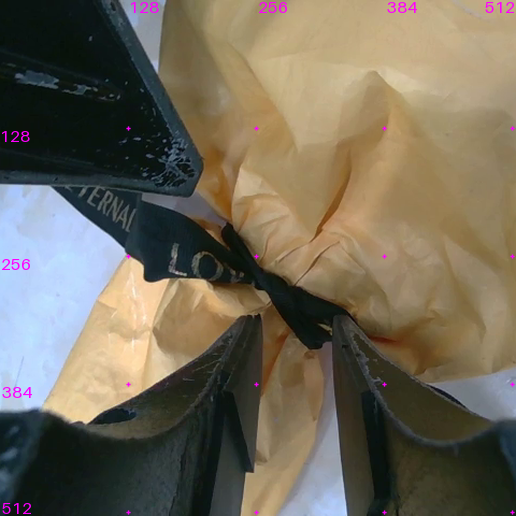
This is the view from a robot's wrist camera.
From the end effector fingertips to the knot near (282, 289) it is 1.2 cm.
